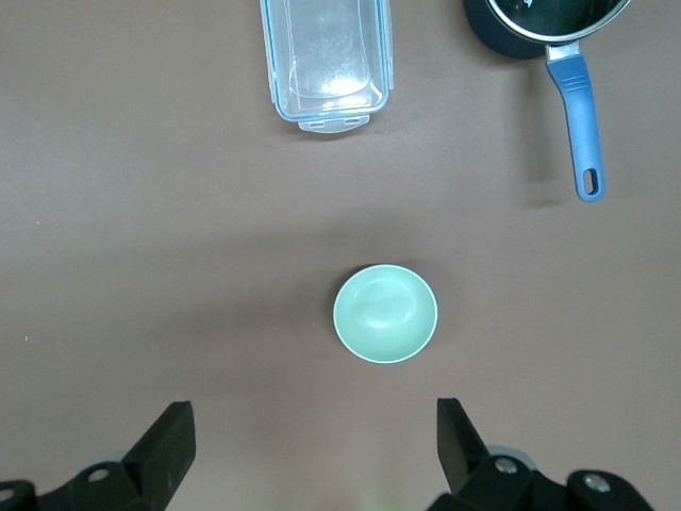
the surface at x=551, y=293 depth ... 58 centimeters
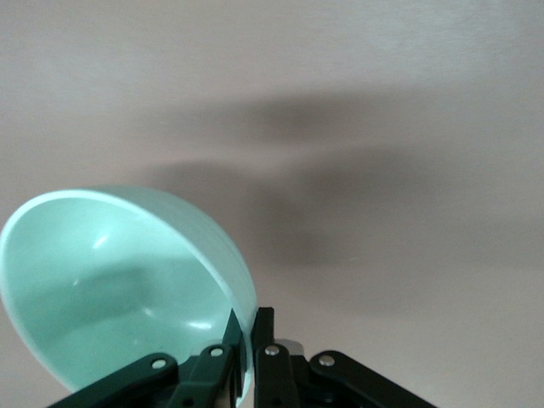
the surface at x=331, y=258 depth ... 25 centimeters
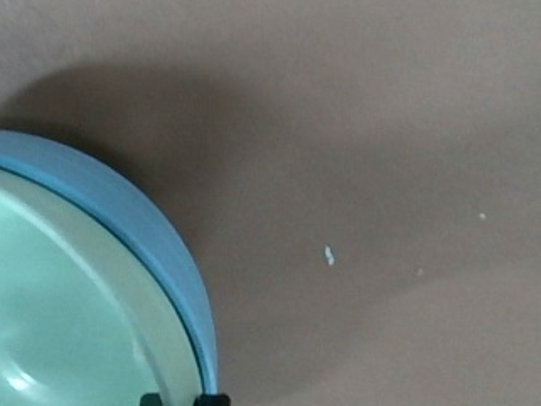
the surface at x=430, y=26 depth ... 18 centimeters
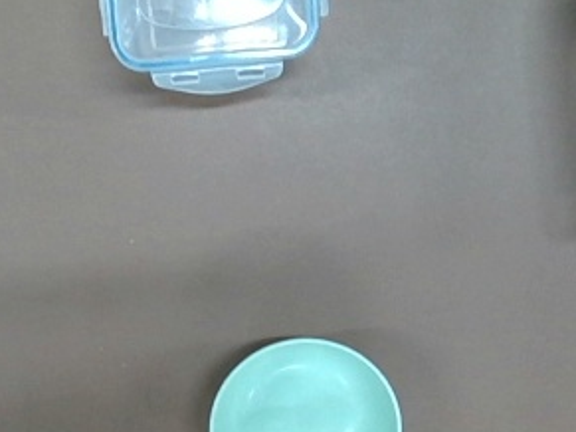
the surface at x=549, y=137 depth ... 58 centimeters
